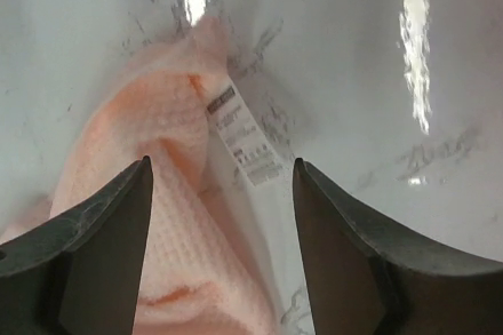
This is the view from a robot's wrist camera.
what sideways move puts the gripper in line with the towel at (204, 318)?
Answer:
left: 0.010 metres
What's the fingertip-to-target distance if the target is the small label at (255, 156)?
1: 0.045 metres 2: 0.081 metres
Answer:
1
